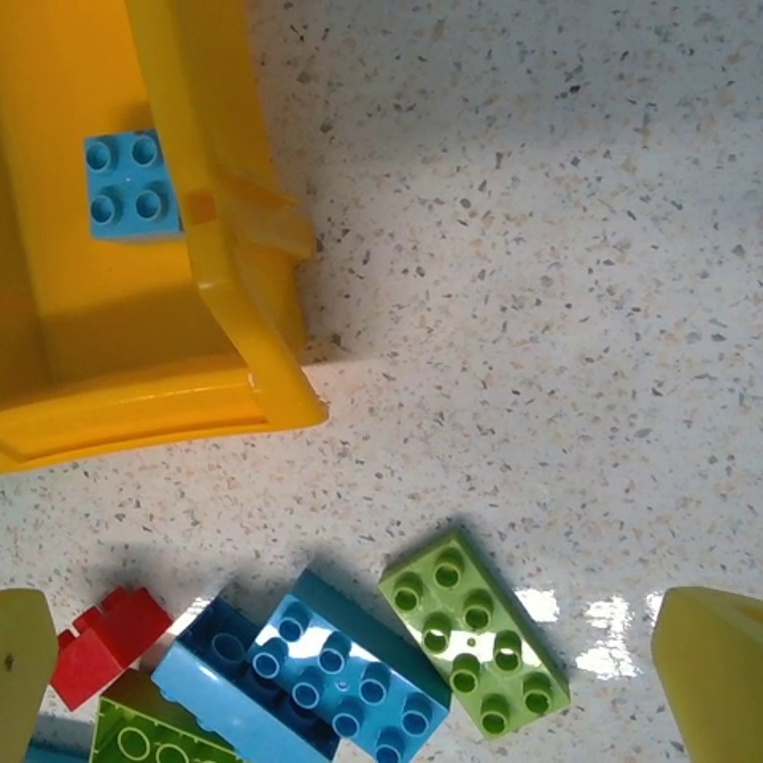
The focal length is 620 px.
An arrow drawn on the photo from the lime brick at (476, 631) to the long blue brick at (340, 668) points which way horizontally, left or right? left
If the robot grabbed at the view's centre and missed the small blue square brick at (134, 183), on which side of the small blue square brick at (134, 183) did that attempt land, left or right? right
Tapping the lime brick at (476, 631) on its left side as the camera sees it: will that move the lime brick at (476, 631) away from the small blue square brick at (134, 183)? yes
